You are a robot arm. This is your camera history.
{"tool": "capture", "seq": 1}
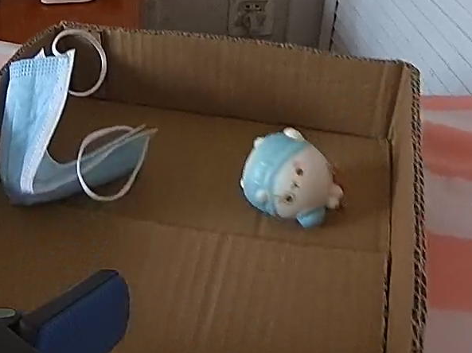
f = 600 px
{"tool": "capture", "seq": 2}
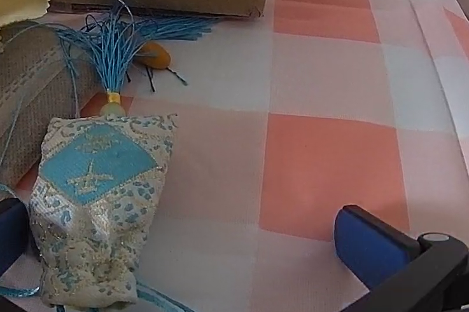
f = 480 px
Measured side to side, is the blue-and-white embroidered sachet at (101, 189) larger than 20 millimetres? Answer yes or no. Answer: Yes.
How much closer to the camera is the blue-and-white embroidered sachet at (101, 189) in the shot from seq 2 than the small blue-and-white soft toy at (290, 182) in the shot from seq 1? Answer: 190 millimetres.
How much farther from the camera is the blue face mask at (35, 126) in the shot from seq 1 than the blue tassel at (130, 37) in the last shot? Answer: 101 millimetres.
